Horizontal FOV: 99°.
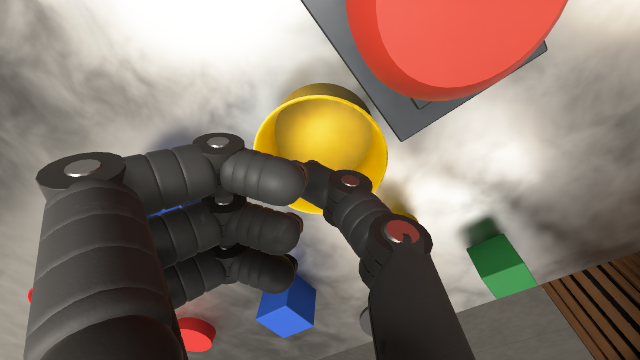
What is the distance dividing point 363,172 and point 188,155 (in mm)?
225

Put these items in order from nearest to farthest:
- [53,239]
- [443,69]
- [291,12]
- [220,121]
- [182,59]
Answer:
[53,239]
[443,69]
[291,12]
[182,59]
[220,121]

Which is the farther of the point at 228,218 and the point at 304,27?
the point at 304,27

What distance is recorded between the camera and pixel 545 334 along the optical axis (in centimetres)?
195.2

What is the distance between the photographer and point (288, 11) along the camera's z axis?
0.235m

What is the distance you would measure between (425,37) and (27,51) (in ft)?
1.203

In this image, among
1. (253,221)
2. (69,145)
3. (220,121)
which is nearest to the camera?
(253,221)

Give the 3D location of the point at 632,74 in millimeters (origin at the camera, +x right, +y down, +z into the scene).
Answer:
(282, -95, 247)

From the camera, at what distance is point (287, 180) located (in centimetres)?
8.1

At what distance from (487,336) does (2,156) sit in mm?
2604

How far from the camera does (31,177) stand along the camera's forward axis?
0.349 meters

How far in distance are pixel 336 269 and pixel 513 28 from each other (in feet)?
1.194

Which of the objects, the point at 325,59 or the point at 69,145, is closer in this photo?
the point at 325,59

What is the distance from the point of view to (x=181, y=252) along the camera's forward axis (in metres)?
0.088

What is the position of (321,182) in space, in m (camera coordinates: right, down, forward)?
(0.001, 0.001, 0.119)

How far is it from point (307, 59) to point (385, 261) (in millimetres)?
221

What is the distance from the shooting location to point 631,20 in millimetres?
225

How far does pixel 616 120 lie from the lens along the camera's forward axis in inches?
10.62

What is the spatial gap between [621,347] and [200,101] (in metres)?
0.951

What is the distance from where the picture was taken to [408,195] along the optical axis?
0.332 meters

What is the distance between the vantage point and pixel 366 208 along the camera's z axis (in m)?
0.103

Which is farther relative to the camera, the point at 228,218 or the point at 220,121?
the point at 220,121

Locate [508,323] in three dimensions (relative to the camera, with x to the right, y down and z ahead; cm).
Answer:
(131.1, 99.8, 190.6)
